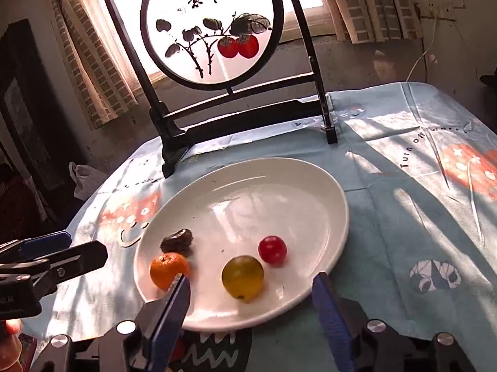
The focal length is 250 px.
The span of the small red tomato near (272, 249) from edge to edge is 1.1 in.
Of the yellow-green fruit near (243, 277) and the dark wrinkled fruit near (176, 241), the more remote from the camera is the dark wrinkled fruit.
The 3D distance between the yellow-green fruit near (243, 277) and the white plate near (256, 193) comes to 6.3 in.
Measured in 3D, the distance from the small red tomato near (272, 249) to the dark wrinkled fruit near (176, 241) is 4.7 in.
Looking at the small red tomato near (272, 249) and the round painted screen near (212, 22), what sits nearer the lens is the small red tomato.
